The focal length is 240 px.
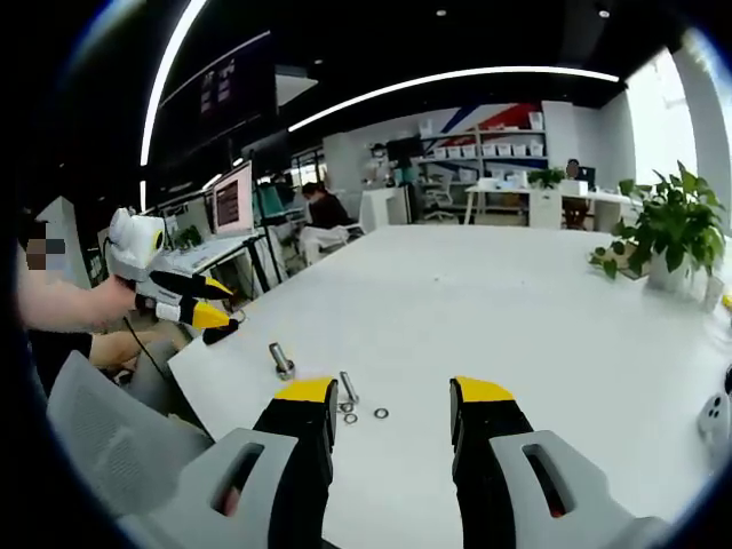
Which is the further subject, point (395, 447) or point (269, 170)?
point (269, 170)

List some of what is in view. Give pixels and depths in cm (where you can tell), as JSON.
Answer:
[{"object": "upright threaded stud", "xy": [280, 361], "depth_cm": 34.8}, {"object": "grey chair", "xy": [103, 458]}, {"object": "loose bolt", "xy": [349, 389], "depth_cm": 29.2}, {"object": "potted plant", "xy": [674, 229]}]

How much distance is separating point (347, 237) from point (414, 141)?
2.586 metres

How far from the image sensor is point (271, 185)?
6.673 feet

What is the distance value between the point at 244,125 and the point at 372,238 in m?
0.741

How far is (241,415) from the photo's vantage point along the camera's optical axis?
28.0 centimetres

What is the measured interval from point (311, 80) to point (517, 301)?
140.23 inches

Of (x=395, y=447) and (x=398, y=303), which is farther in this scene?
(x=398, y=303)

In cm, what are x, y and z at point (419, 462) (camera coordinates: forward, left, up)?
(20.7, -3.8, -21.2)

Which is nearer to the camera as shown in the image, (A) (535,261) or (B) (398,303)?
(B) (398,303)

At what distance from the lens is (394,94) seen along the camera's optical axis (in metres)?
4.554

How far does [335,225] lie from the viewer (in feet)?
8.545

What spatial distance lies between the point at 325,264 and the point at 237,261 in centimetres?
189.9

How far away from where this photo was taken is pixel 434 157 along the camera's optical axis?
524.8 centimetres

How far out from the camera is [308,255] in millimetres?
2412

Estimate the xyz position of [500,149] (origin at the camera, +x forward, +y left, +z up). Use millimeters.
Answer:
(4334, -2505, 2701)

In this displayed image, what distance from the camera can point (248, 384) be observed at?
13.61 inches

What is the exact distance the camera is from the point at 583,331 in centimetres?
32.6
